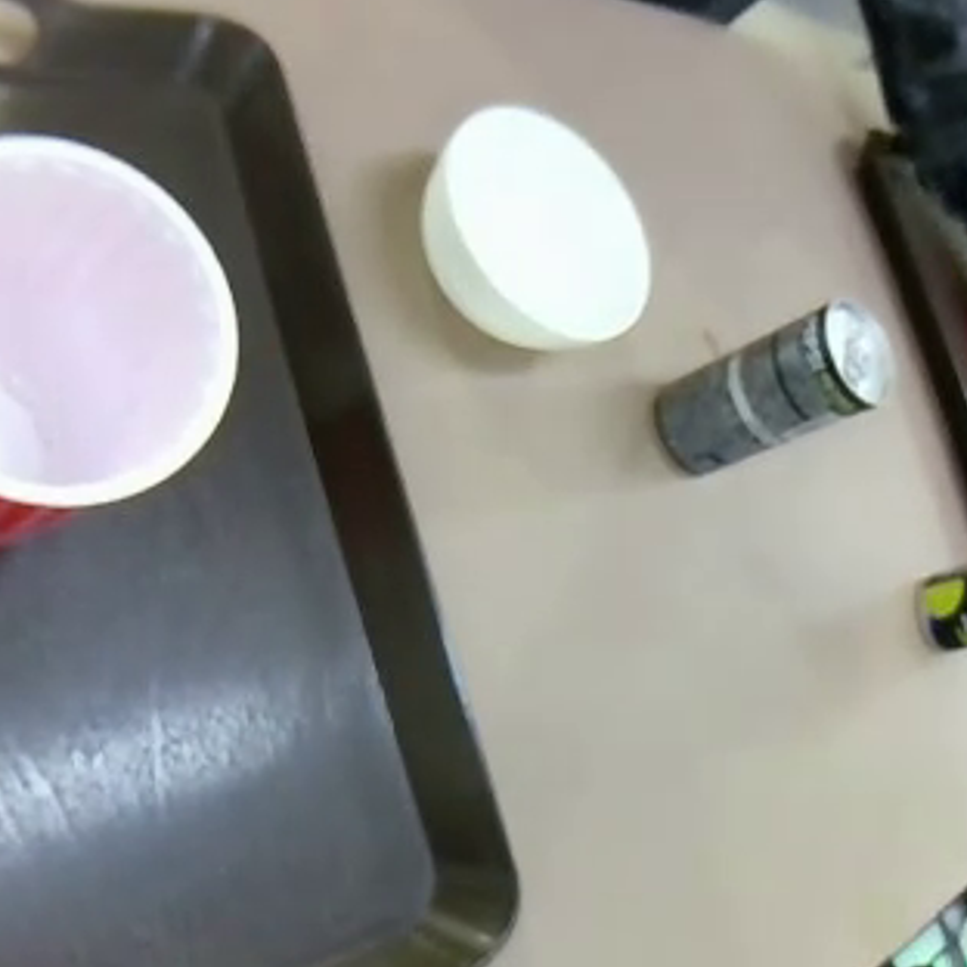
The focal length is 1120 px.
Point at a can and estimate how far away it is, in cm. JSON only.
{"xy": [819, 370], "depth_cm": 49.2}
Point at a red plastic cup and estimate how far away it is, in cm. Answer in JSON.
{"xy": [41, 314], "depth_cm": 31.0}
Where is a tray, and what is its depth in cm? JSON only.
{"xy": [1, 825], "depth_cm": 33.5}
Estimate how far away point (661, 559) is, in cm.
55.5
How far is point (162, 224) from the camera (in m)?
0.27
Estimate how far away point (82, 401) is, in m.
0.33
